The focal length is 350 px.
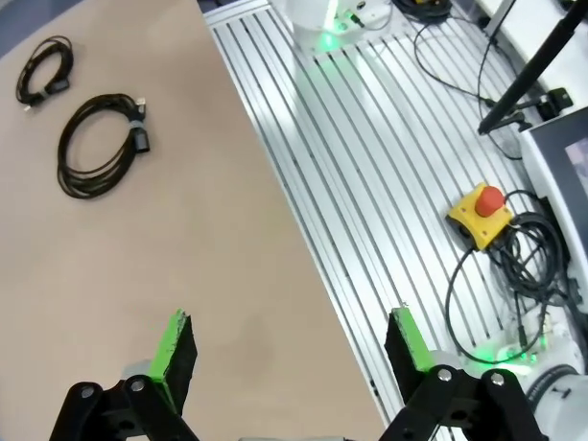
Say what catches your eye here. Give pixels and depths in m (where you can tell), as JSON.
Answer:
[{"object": "larger cable", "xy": [98, 147]}, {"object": "smaller cable", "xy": [45, 71]}, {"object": "red stop button", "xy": [479, 211], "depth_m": 0.475}]

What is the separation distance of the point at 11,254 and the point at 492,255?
0.778 m

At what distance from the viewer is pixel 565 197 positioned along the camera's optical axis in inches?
19.00

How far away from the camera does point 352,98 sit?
59.9 cm

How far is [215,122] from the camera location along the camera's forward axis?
1.425 ft

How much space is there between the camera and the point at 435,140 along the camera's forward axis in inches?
22.75

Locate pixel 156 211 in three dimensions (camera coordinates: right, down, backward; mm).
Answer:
(-171, -12, -411)

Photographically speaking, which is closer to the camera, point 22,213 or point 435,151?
point 22,213

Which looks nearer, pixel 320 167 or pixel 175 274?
pixel 175 274

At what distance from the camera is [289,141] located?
1.916ft

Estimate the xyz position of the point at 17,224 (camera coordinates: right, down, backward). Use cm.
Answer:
(-42.6, 0.3, -41.6)

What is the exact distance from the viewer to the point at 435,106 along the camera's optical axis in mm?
593

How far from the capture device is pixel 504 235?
0.503 metres

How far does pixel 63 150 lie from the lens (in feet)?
1.403

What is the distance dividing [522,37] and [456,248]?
50.7 centimetres

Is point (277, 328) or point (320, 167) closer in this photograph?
point (277, 328)

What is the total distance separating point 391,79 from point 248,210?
1.328 ft

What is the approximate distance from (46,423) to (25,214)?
317mm
